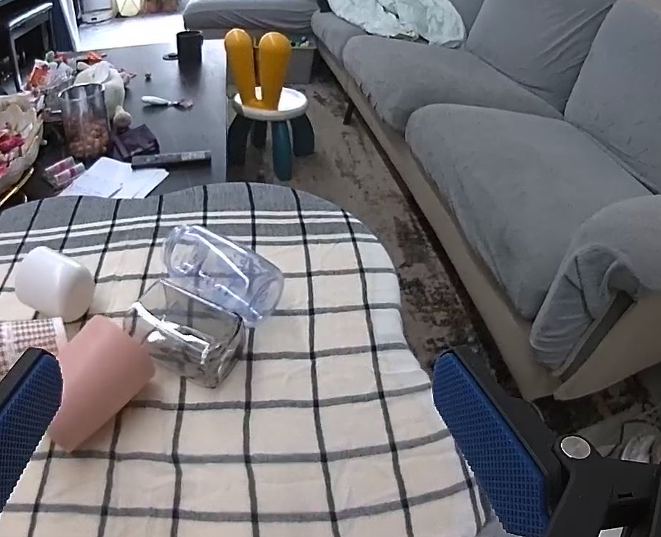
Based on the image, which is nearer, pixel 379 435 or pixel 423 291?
pixel 379 435

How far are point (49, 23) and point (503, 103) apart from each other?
304.1 cm

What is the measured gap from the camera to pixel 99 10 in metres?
3.62

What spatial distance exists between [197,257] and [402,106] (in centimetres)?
99.6

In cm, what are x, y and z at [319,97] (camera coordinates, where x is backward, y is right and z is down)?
(-215.2, -3.5, -85.6)

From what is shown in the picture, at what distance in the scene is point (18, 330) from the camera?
321 mm

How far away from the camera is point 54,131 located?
823 millimetres

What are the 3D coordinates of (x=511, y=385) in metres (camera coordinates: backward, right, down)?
(-0.982, 0.437, 0.280)

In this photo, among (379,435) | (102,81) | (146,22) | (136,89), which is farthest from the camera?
(146,22)

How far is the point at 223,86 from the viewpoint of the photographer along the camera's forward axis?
45.90 inches

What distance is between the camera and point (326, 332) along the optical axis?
446 mm

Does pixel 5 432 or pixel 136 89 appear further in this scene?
pixel 136 89

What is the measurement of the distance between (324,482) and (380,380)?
114mm

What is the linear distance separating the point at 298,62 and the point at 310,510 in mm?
2329

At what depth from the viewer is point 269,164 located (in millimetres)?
1609

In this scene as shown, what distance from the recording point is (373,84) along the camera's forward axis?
1.37m

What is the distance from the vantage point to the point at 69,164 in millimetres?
760

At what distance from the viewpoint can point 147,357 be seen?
1.111 feet

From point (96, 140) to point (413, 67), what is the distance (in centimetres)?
101.5

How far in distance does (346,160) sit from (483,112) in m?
0.67

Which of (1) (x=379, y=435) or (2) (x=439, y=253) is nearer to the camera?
(1) (x=379, y=435)

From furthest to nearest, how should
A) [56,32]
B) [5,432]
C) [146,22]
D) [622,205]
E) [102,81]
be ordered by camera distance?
[146,22]
[56,32]
[102,81]
[622,205]
[5,432]

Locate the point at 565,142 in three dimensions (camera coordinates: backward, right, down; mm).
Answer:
(-1083, 664, -320)
